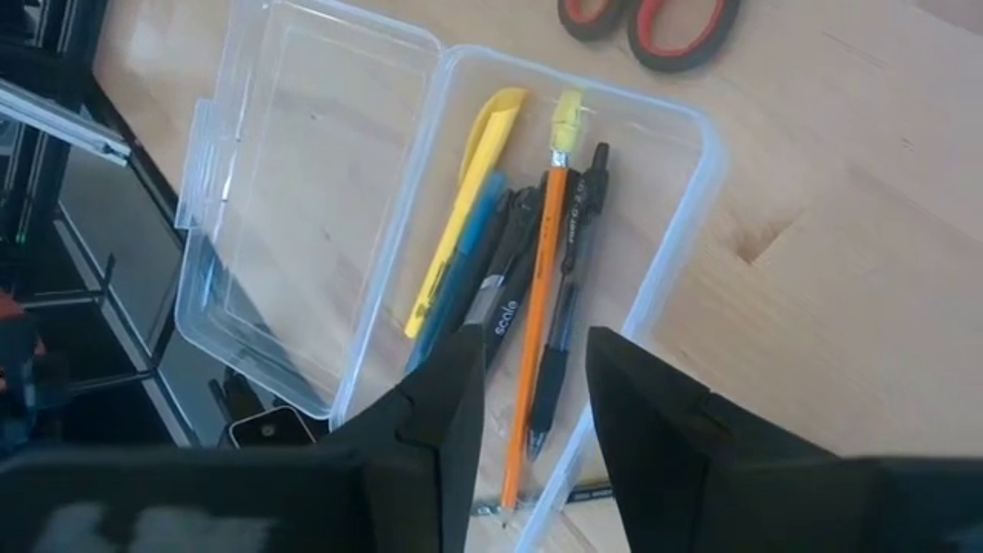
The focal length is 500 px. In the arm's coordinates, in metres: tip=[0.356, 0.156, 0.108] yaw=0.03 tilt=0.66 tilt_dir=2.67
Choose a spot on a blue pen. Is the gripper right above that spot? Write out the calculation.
Blue pen: at (493, 189)
Spot straight below the gripper: (671, 309)
Gap right in the image ≈ -0.077 m
Gap up in the image ≈ 0.052 m
Image right, in the arm's axes = (cos(yaw), sin(yaw)) = (cos(0.03), sin(0.03)) = (1.000, 0.030)
Image up, in the arm's axes = (-sin(yaw), cos(yaw)) = (-0.030, 1.000)
Move = gap right * image right + gap up * image up = -0.077 * (1.000, 0.030) + 0.052 * (-0.030, 1.000) = (-0.079, 0.050) m
Target = tip + move = (0.356, 0.156) + (-0.079, 0.050) = (0.277, 0.206) m
Distance to move = sqrt((-0.079)^2 + 0.050^2) = 0.093 m
Lined up (within 0.02 m)? 0.093 >= 0.02, so no
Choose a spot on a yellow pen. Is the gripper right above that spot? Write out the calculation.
Yellow pen: at (496, 115)
Spot straight below the gripper: (671, 309)
Gap right in the image ≈ -0.076 m
Gap up in the image ≈ 0.085 m
Image right, in the arm's axes = (cos(yaw), sin(yaw)) = (cos(0.03), sin(0.03)) = (1.000, 0.030)
Image up, in the arm's axes = (-sin(yaw), cos(yaw)) = (-0.030, 1.000)
Move = gap right * image right + gap up * image up = -0.076 * (1.000, 0.030) + 0.085 * (-0.030, 1.000) = (-0.079, 0.083) m
Target = tip + move = (0.356, 0.156) + (-0.079, 0.083) = (0.277, 0.239) m
Distance to move = sqrt((-0.079)^2 + 0.083^2) = 0.115 m
Lined up (within 0.02 m)? 0.115 >= 0.02, so no
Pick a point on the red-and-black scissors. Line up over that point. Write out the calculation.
Red-and-black scissors: at (592, 25)
Spot straight below the gripper: (671, 309)
Gap right in the image ≈ -0.032 m
Gap up in the image ≈ 0.118 m
Image right, in the arm's axes = (cos(yaw), sin(yaw)) = (cos(0.03), sin(0.03)) = (1.000, 0.030)
Image up, in the arm's axes = (-sin(yaw), cos(yaw)) = (-0.030, 1.000)
Move = gap right * image right + gap up * image up = -0.032 * (1.000, 0.030) + 0.118 * (-0.030, 1.000) = (-0.036, 0.117) m
Target = tip + move = (0.356, 0.156) + (-0.036, 0.117) = (0.320, 0.273) m
Distance to move = sqrt((-0.036)^2 + 0.117^2) = 0.122 m
Lined up before the move (within 0.02 m)? 0.122 >= 0.02, so no
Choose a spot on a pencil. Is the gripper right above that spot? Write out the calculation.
Pencil: at (569, 108)
Spot straight below the gripper: (671, 309)
Gap right in the image ≈ -0.035 m
Gap up in the image ≈ 0.080 m
Image right, in the arm's axes = (cos(yaw), sin(yaw)) = (cos(0.03), sin(0.03)) = (1.000, 0.030)
Image up, in the arm's axes = (-sin(yaw), cos(yaw)) = (-0.030, 1.000)
Move = gap right * image right + gap up * image up = -0.035 * (1.000, 0.030) + 0.080 * (-0.030, 1.000) = (-0.037, 0.079) m
Target = tip + move = (0.356, 0.156) + (-0.037, 0.079) = (0.319, 0.235) m
Distance to move = sqrt((-0.037)^2 + 0.079^2) = 0.087 m
Lined up (within 0.02 m)? 0.087 >= 0.02, so no
